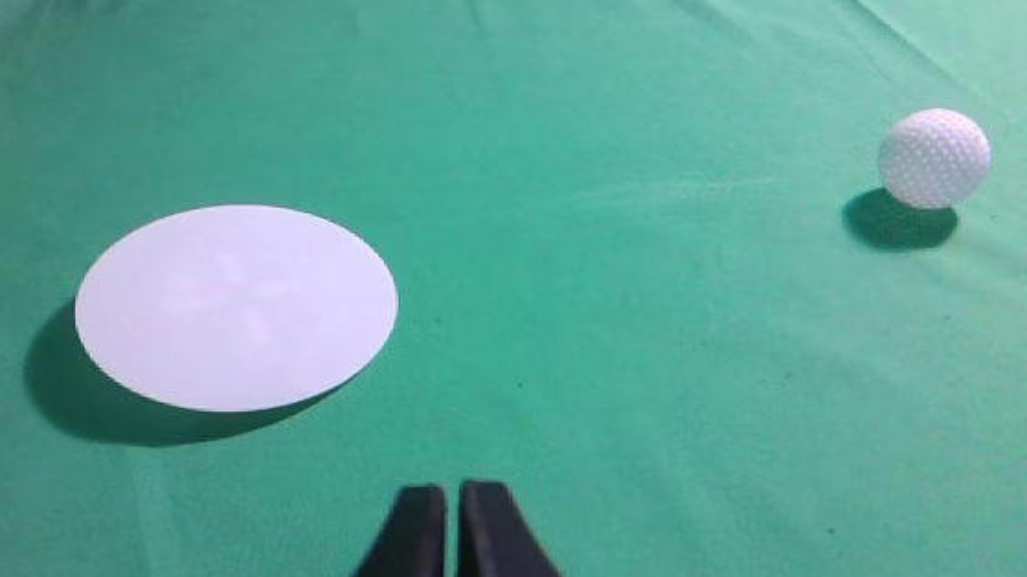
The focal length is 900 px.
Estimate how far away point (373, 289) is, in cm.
35.1
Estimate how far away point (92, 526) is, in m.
0.274
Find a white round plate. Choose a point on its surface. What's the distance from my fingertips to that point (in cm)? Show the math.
Where the fingertips would meet: pixel (456, 553), depth ≈ 12.0 cm
White round plate: pixel (239, 307), depth ≈ 34.0 cm
Forward = object depth - fingertip depth = 34.0 - 12.0 = 22.0 cm
Right of the fingertips ≈ -7.7 cm
Down from the fingertips ≈ -3.4 cm
Total distance = sqrt(forward^2 + right^2 + down^2) = sqrt(22.0^2 + (-7.7)^2 + (-3.4)^2) = 23.6 cm
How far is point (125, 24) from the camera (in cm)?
56.7
